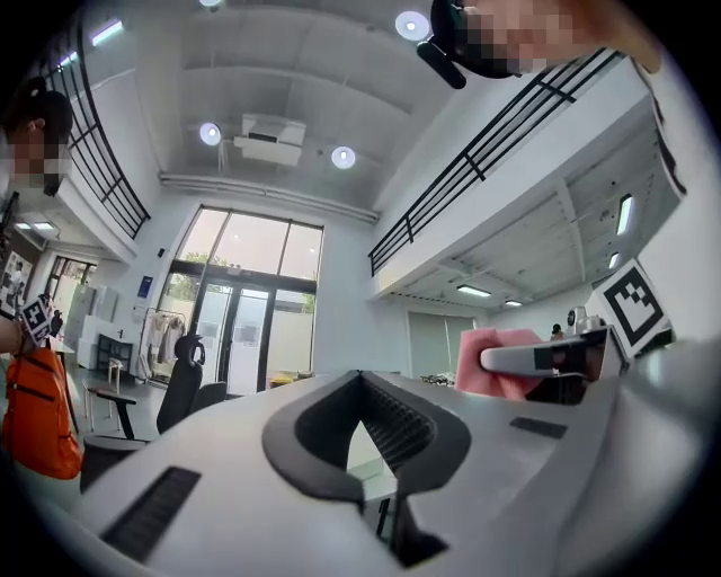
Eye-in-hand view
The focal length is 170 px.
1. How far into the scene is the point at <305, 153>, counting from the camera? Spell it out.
Twelve feet
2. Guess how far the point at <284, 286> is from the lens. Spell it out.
Twelve feet
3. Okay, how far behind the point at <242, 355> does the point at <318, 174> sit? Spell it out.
Five feet
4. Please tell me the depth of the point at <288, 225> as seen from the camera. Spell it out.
Fourteen feet
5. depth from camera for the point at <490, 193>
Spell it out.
Five feet
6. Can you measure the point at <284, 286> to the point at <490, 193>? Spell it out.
Thirteen feet
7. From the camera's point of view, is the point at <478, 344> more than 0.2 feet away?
Yes
